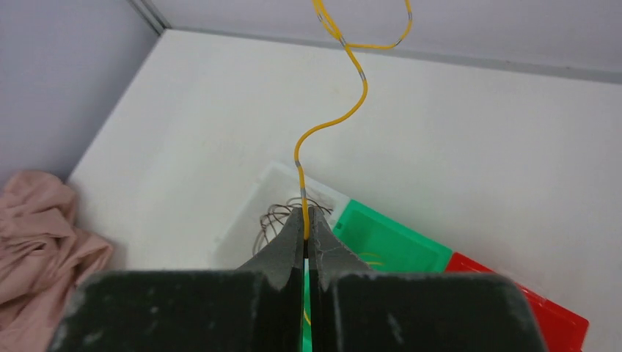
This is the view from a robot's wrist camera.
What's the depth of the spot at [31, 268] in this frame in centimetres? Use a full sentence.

The z-distance from the camera to the spot at [31, 268] is 46.1 centimeters.

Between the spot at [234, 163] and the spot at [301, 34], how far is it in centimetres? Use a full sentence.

Between the spot at [301, 34] and the spot at [234, 163], the distance is 27.9 centimeters.

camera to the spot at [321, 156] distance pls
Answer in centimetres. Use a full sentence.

From the lens, the spot at [321, 156] is about 48.8 centimeters away.

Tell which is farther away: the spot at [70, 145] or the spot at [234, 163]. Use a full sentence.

Between the spot at [70, 145] and the spot at [234, 163], the object deeper in the scene is the spot at [70, 145].

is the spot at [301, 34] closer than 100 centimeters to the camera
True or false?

true

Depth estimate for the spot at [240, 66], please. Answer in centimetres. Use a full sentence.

The camera sees the spot at [240, 66] at a depth of 60.5 centimeters.

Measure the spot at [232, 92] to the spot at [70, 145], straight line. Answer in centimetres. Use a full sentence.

The Euclidean distance from the spot at [232, 92] to the spot at [70, 145] measures 35.0 centimeters.

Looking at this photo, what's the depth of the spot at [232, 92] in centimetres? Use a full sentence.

Relative to the camera, the spot at [232, 92] sits at a depth of 58.4 centimeters.

